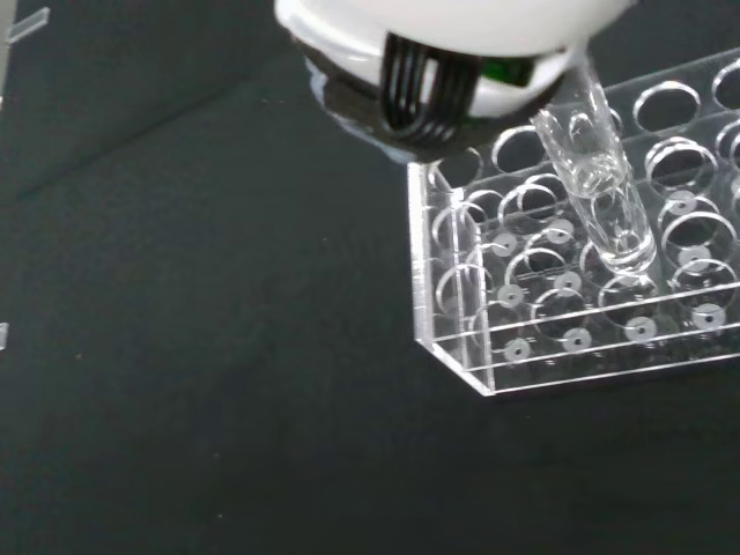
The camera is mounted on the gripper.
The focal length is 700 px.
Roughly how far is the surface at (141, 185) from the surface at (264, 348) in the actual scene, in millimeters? 155
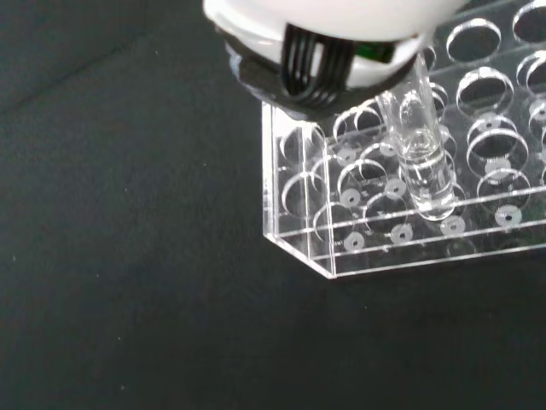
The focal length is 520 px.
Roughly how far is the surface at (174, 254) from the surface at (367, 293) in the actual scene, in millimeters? 120
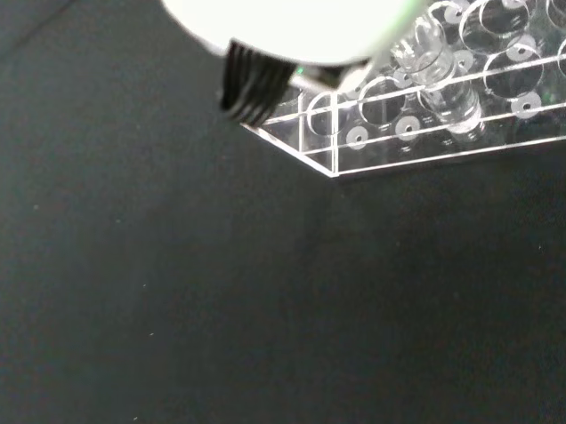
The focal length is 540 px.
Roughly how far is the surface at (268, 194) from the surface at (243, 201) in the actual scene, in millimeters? 15
